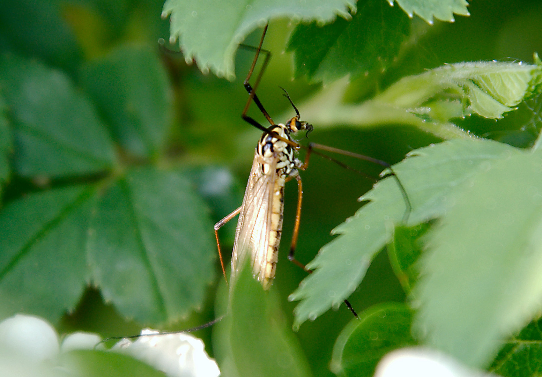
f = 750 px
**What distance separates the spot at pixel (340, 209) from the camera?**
I'd estimate 10.5 cm.

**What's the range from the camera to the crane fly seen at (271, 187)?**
The camera is 8.4 cm from the crane fly seen at (271, 187).

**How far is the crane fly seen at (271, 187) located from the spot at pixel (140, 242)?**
I get 1.6 cm.

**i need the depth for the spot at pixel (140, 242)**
About 8.5 cm.

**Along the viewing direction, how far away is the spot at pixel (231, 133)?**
About 10.6 cm.

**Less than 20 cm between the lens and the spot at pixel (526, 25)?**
Yes.

